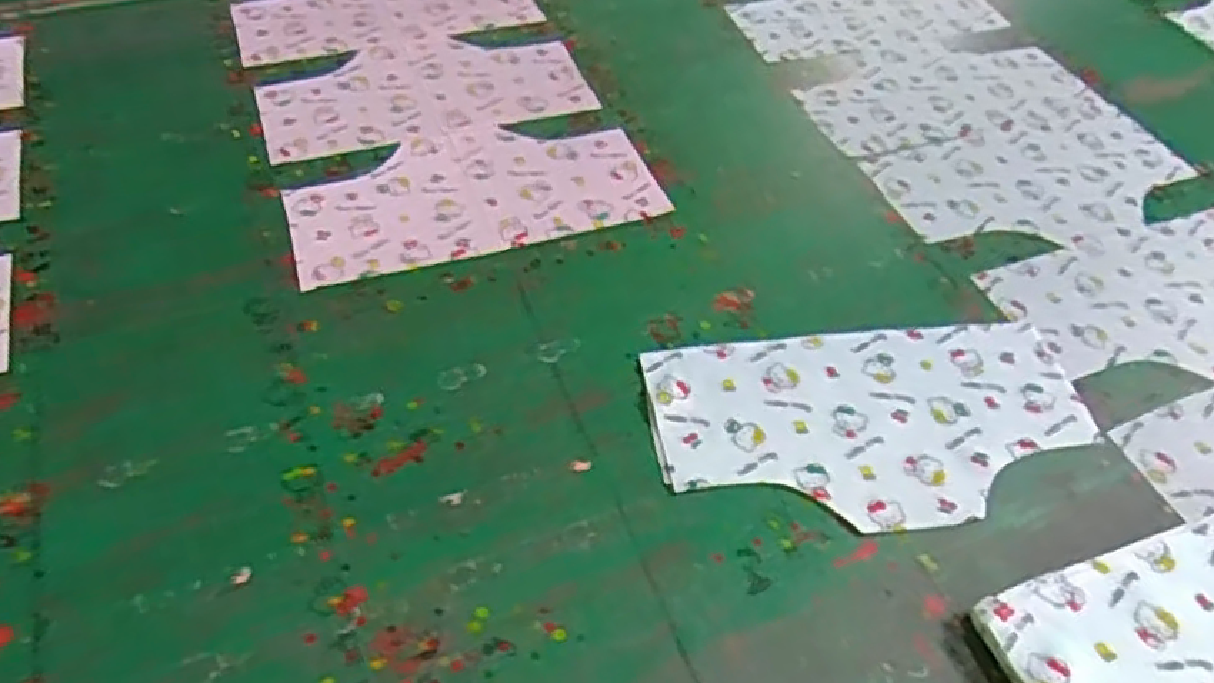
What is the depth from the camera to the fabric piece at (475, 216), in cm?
78.4
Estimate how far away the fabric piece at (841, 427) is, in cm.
64.5
